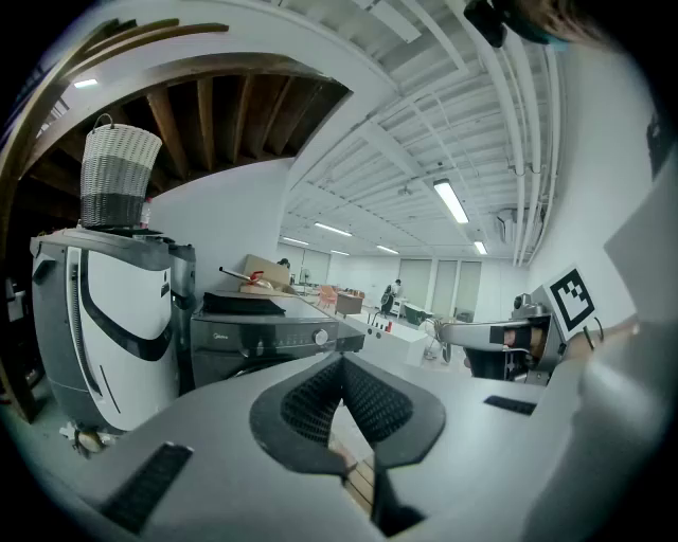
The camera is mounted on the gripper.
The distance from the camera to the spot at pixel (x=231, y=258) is 161 centimetres.
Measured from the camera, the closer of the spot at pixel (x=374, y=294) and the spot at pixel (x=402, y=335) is the spot at pixel (x=402, y=335).
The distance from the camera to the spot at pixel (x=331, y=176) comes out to 235 centimetres.
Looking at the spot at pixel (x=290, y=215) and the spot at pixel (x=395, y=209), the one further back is the spot at pixel (x=290, y=215).
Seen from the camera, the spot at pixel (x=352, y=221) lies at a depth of 418 centimetres.
